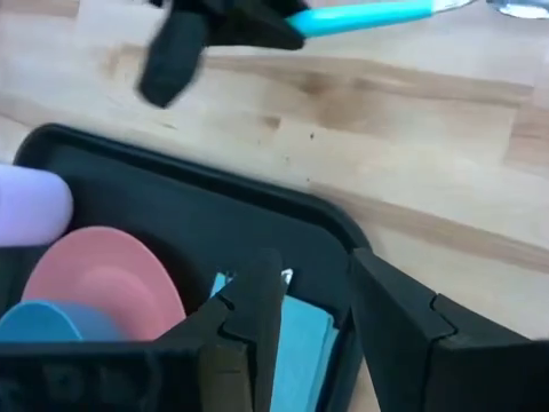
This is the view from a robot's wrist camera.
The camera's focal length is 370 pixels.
Let me check the distance from pixel (333, 52) to pixel (431, 78). [millimeters] No need to be exact.
83
Could you tell me how far apart pixel (487, 246) and pixel (299, 137) really are in millimeters? No need to be exact.
163
quick check: pixel (299, 137) or pixel (431, 78) closer to cam?
pixel (431, 78)
How far back from the lens is pixel (159, 71) in millimeters? No need to be exact.
186
Identify whichever of pixel (333, 52) and pixel (487, 246) lies farther from the camera.
pixel (333, 52)
What distance is pixel (111, 239) from the camera at in millimeters? No need to be exact.
377
